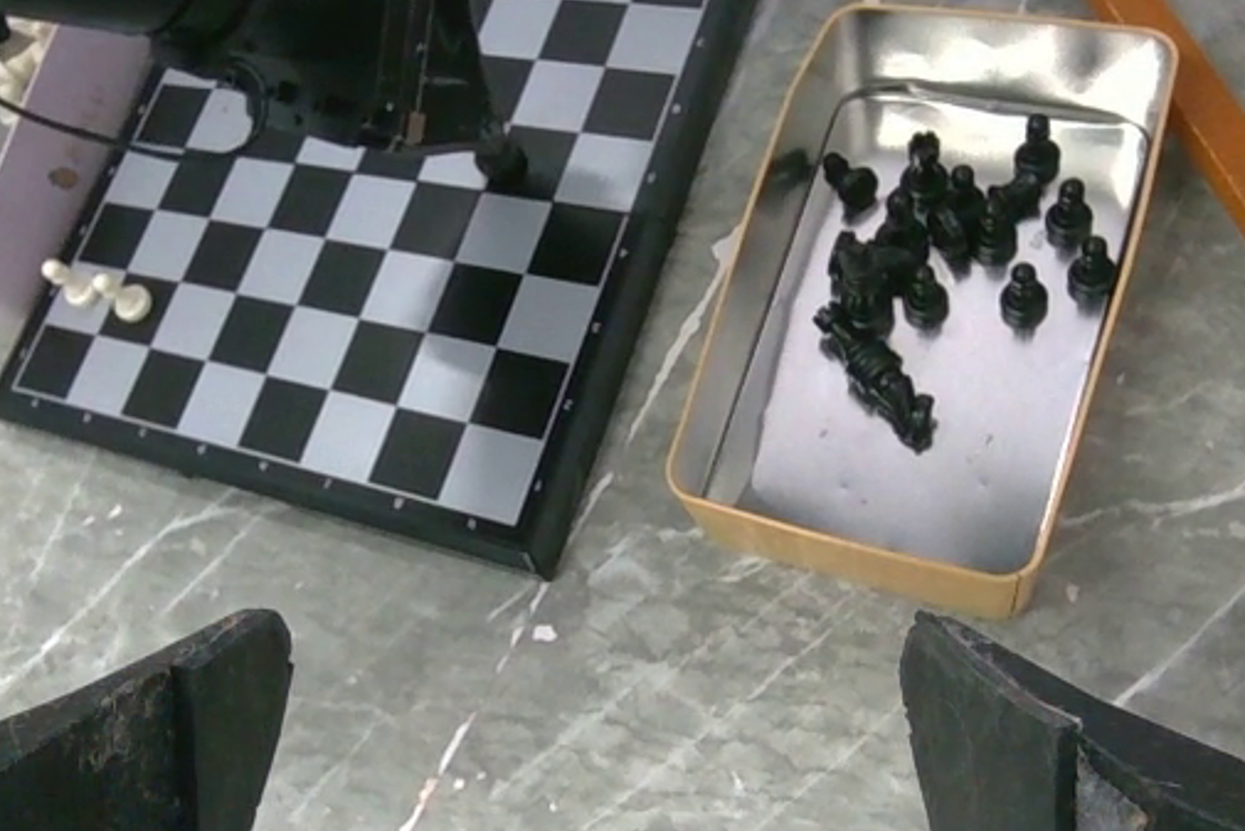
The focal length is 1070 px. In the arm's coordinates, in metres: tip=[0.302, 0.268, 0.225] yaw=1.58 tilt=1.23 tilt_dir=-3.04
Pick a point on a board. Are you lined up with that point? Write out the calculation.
Board: pixel (371, 366)
Spot straight below the gripper: (795, 787)
Error right in the image ≈ -0.156 m
Error up in the image ≈ 0.162 m
Image right, in the arm's axes = (cos(yaw), sin(yaw)) = (cos(1.58), sin(1.58)) = (-0.009, 1.000)
Image up, in the arm's axes = (-sin(yaw), cos(yaw)) = (-1.000, -0.009)
Move = error right · image right + error up · image up = -0.156 · (-0.009, 1.000) + 0.162 · (-1.000, -0.009) = (-0.161, -0.157) m
Target = tip + move = (0.302, 0.268) + (-0.161, -0.157) = (0.141, 0.111) m
Length of the move = √((-0.161)² + (-0.157)²) = 0.225 m
Lined up (within 0.02 m)? 0.225 ≥ 0.02, so no
